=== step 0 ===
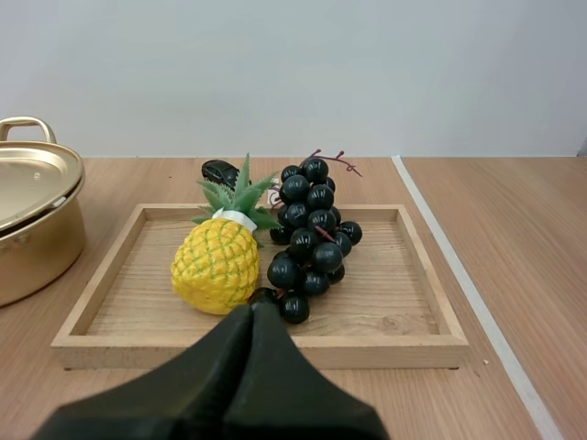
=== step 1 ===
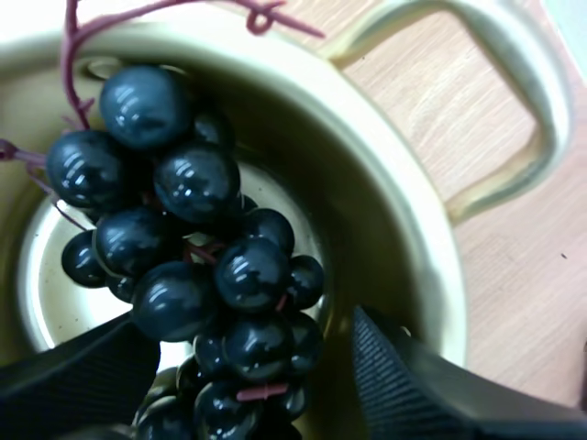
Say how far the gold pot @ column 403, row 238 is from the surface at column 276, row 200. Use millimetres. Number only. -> 74
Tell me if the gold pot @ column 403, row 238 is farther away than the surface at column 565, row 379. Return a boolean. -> False
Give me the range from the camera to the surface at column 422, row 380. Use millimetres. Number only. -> 68
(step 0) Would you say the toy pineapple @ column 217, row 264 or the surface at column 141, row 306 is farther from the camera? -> surface at column 141, row 306
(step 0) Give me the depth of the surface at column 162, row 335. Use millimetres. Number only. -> 243
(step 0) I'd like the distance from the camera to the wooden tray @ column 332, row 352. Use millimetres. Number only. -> 226
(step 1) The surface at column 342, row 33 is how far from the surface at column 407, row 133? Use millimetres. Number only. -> 51
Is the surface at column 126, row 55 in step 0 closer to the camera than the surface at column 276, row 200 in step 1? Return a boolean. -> False
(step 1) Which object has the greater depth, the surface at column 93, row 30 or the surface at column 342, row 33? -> surface at column 342, row 33
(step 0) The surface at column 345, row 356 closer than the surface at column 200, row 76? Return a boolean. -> True
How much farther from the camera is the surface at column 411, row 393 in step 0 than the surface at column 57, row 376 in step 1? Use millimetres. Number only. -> 152
